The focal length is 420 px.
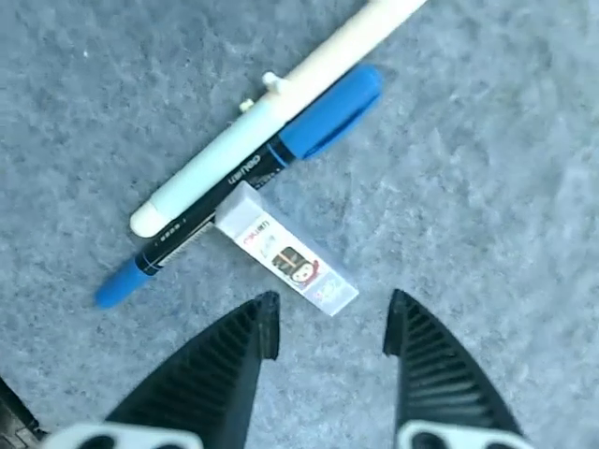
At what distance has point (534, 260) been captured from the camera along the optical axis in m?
0.177

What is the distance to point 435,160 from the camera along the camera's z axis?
0.539 ft

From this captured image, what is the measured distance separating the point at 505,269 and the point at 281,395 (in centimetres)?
11.3

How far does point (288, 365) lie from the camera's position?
0.620ft

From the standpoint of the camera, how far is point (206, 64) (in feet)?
0.494

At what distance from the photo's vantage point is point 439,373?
3.66 inches

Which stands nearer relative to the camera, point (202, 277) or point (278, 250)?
point (278, 250)

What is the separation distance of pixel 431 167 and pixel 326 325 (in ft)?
0.262

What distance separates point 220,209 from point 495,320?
0.127m

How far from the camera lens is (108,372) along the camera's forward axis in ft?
0.613

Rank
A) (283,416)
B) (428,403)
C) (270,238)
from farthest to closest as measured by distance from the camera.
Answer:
1. (283,416)
2. (270,238)
3. (428,403)

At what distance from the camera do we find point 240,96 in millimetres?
154

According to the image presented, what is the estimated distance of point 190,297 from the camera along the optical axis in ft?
0.580

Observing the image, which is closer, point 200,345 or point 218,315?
point 200,345

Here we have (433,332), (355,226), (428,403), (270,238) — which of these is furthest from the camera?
(355,226)

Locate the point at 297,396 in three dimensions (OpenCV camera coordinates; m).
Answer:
(-0.006, 0.079, 0.194)

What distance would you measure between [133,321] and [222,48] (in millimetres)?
116

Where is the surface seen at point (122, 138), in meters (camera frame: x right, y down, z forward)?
(-0.070, -0.032, 0.157)

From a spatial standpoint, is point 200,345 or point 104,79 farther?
point 104,79

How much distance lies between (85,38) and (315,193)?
0.321 feet

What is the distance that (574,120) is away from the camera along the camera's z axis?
162mm

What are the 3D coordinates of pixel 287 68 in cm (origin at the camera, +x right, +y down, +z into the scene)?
(-0.8, -5.6, 15.2)
